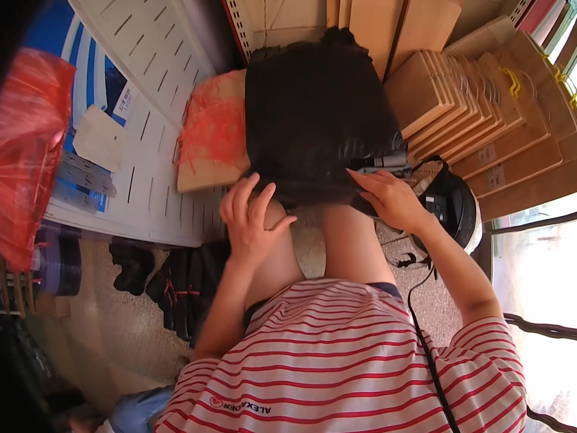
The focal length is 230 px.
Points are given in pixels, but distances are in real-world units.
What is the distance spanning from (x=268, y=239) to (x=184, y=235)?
42.4cm

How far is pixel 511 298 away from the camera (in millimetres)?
552

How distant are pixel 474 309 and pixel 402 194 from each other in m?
0.237

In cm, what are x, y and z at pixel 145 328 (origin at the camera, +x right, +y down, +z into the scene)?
(-84.6, 62.2, 99.9)

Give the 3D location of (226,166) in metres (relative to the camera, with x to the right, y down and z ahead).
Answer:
(-0.163, -0.126, 0.570)

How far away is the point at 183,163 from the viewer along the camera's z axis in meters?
0.612

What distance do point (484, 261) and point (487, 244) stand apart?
81 millimetres

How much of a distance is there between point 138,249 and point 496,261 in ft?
5.335

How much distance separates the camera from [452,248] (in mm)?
292

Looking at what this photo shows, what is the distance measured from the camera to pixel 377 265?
1.624ft

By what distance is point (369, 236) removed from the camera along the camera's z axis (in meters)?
0.499

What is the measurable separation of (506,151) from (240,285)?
2.844 feet

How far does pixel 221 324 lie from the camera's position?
1.206 feet

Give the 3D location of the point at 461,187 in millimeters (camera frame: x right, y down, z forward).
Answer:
(502, -84, 527)

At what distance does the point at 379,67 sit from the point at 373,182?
2.221 ft

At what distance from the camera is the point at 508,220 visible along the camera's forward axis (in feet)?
2.453

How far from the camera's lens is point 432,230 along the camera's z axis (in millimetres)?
309

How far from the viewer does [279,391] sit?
180mm
